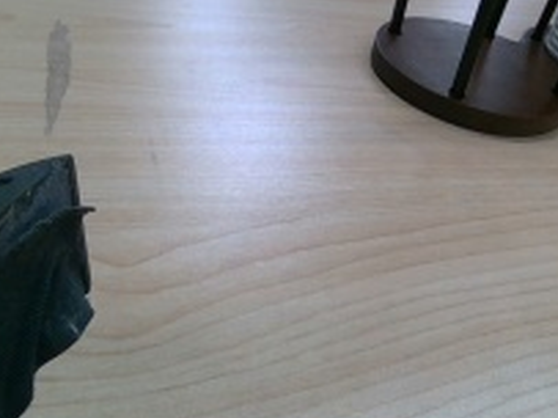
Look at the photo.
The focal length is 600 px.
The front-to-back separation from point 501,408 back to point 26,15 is 12.1 centimeters.
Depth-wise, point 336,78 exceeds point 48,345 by 20.3 centimeters.
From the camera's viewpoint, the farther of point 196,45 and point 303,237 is point 196,45.
